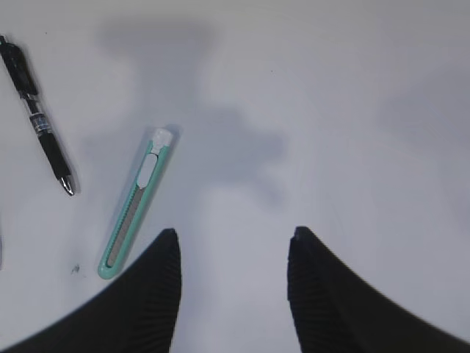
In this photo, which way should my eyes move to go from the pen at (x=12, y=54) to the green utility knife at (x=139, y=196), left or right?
right
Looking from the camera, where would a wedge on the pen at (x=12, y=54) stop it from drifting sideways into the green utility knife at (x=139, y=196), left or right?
right
